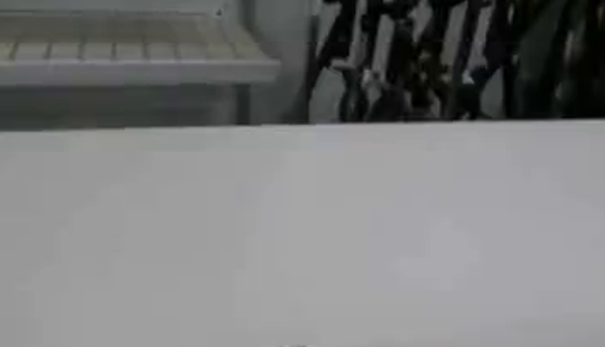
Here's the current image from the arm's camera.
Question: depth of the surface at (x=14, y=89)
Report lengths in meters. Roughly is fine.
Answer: 1.25

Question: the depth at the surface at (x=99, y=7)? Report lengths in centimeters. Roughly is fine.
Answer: 128

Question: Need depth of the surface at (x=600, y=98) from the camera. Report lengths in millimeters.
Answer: 1414

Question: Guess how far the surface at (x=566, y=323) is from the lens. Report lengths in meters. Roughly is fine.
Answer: 0.37

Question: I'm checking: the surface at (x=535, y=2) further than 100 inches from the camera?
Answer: no

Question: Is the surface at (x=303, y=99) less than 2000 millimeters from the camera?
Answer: yes

